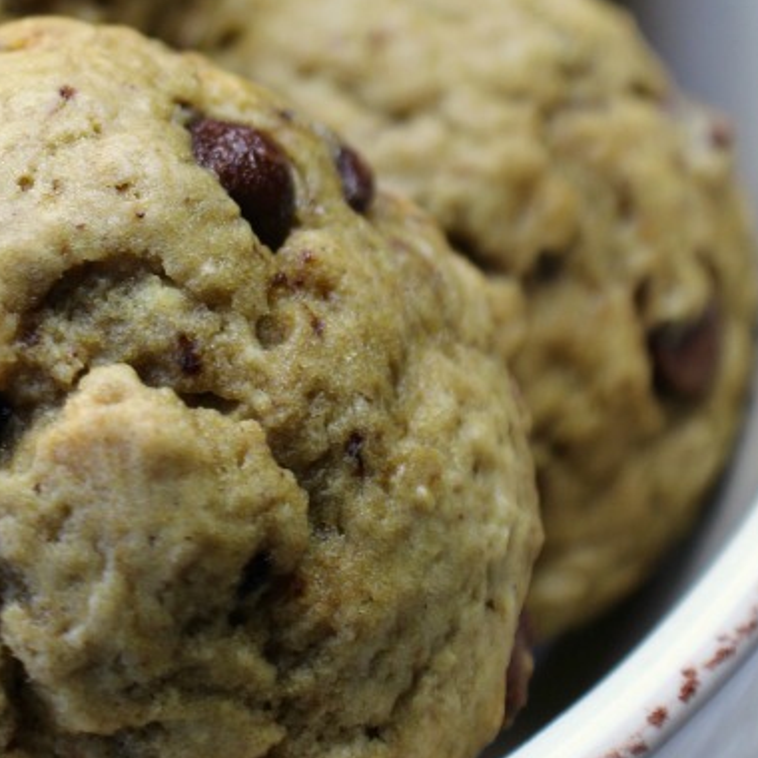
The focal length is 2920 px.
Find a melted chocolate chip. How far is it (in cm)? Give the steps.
Pixel: (248, 174)
Opposite edges: (208, 118), (288, 234)
Size in the image = √((288 - 208)² + (234 - 118)²) = 141 px
Real size ≈ 1.1 cm
Depth = focal length × real size / size in the image = 2920 × 1.1 / 141 = 22.8 cm
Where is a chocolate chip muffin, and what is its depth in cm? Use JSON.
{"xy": [537, 212], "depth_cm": 27.9}
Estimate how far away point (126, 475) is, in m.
0.217
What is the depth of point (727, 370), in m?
0.290
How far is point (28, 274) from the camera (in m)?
0.223
